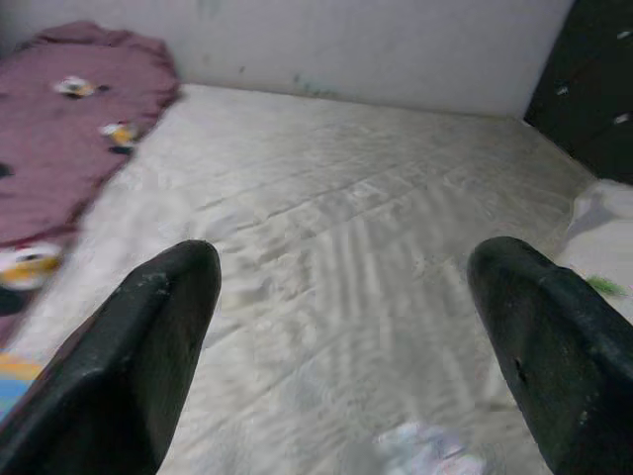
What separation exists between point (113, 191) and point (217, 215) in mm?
215

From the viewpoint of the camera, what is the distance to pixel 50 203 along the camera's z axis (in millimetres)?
680

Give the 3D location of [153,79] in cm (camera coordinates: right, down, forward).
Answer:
(-46.9, -45.5, 114.0)

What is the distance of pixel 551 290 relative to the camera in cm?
6.9

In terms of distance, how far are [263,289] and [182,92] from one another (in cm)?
90.1

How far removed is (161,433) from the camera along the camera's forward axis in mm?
70

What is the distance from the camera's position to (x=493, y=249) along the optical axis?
0.095 meters

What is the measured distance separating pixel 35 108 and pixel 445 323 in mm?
1039

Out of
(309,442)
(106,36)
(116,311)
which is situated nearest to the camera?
(116,311)

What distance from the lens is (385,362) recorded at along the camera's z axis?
52.5 centimetres

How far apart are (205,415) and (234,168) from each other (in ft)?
1.909

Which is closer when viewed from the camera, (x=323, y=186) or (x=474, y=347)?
(x=474, y=347)

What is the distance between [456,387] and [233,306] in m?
0.317

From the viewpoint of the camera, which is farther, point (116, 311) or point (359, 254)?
point (359, 254)

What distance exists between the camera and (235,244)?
68.7 cm

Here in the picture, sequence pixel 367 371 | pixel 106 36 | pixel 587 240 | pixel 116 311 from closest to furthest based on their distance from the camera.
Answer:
pixel 116 311 < pixel 367 371 < pixel 587 240 < pixel 106 36

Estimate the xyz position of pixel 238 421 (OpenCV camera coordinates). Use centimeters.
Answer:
(-8.7, 20.0, 44.0)

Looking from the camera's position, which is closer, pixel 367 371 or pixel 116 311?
pixel 116 311

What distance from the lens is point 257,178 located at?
87.6 cm

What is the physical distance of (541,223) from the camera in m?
0.873

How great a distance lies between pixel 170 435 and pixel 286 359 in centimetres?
45.2

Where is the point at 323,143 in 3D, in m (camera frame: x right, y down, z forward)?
(0.016, -0.253, 1.071)

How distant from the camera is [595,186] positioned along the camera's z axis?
0.815 meters
